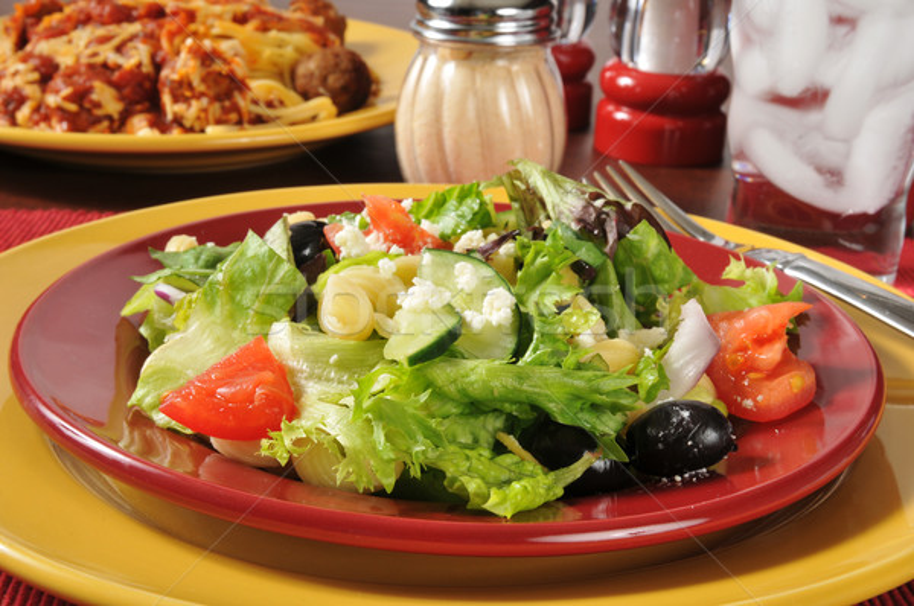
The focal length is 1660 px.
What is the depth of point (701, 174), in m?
0.83
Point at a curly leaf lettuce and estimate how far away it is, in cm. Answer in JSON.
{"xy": [220, 320], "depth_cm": 48.4}
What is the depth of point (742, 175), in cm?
68.5
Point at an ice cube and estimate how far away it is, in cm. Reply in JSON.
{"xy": [859, 75], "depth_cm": 62.8}
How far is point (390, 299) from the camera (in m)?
0.48
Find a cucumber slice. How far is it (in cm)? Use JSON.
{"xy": [474, 302], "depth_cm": 46.7}
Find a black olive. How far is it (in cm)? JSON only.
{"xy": [678, 439], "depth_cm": 42.3}
